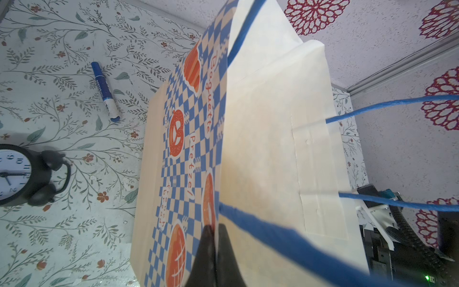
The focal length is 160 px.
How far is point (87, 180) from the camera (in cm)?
30.0
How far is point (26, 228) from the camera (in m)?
0.256
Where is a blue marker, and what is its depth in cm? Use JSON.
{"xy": [109, 102], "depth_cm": 33.1}
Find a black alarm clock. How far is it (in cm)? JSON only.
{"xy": [26, 165], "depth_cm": 25.0}
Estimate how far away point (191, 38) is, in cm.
47.2
